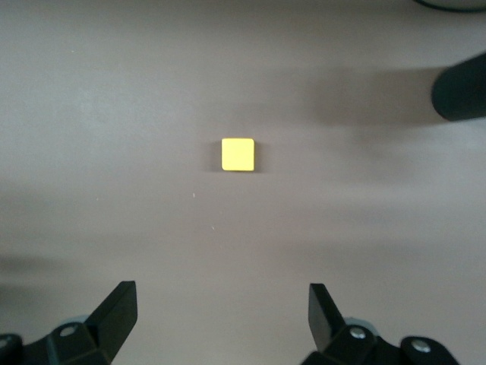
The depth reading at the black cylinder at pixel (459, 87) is 42.3 cm.
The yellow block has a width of 5.0 cm.
